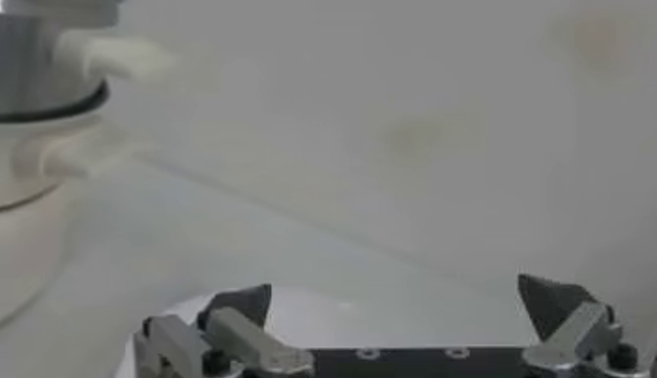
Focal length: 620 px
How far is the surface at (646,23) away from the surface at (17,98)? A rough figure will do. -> 0.60 meters
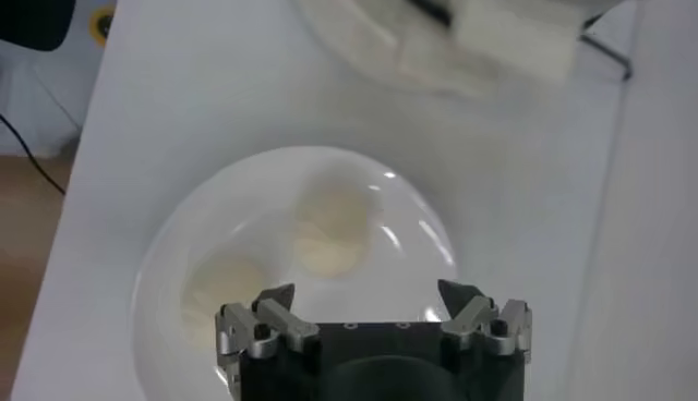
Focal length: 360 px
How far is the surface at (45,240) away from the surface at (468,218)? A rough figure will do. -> 1.03 meters
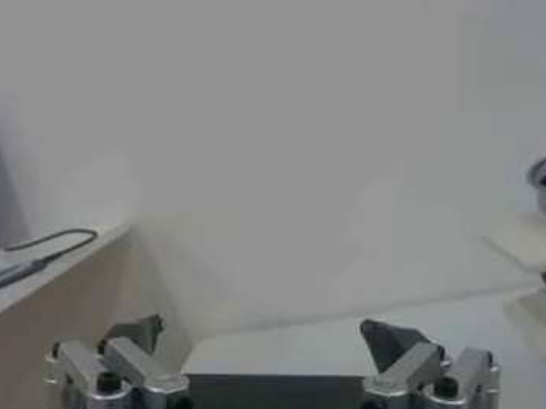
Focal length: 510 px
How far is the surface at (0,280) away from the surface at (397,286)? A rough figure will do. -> 0.51 meters
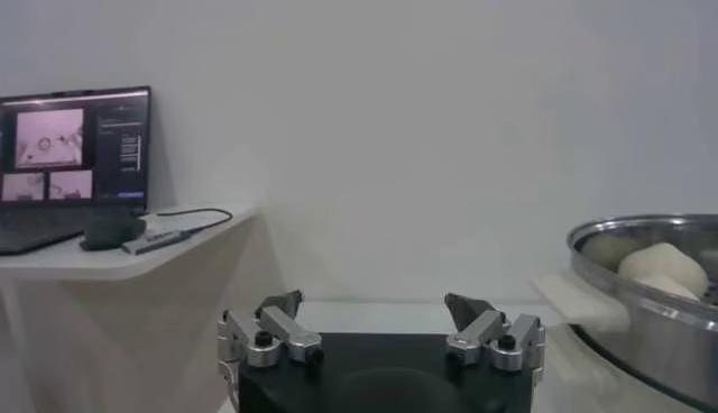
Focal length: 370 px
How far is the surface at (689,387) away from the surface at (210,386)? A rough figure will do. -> 0.87 meters
